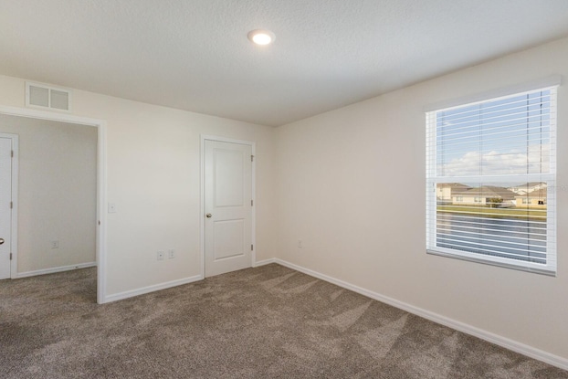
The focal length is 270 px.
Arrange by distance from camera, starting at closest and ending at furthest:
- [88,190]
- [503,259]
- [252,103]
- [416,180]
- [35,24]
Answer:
[35,24], [503,259], [416,180], [252,103], [88,190]

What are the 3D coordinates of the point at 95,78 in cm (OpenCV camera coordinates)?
(-183, -108, 258)

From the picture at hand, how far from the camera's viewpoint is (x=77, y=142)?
169 inches

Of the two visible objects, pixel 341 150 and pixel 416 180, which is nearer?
pixel 416 180

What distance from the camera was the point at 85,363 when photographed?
2.01 m

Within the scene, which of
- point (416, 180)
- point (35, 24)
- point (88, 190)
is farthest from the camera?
point (88, 190)

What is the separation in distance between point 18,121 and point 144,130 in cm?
210

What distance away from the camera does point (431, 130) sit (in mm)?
2692

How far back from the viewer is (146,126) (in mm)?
3367

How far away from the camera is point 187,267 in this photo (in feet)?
12.3

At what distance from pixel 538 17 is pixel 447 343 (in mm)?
2464

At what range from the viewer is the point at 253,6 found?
5.22 feet

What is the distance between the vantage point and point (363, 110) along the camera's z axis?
327 centimetres

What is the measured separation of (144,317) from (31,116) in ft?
7.61

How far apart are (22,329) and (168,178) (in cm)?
200

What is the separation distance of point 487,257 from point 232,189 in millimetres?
3246

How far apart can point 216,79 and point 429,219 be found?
2547 millimetres

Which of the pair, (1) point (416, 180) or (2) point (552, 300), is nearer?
(2) point (552, 300)

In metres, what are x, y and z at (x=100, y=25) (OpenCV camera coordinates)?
(-1.21, -1.08, 1.75)

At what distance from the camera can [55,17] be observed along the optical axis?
5.52 ft

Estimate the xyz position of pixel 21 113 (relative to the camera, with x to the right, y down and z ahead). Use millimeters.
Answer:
(-2594, -750, 2628)

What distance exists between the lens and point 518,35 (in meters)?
1.88

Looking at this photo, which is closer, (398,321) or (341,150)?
(398,321)
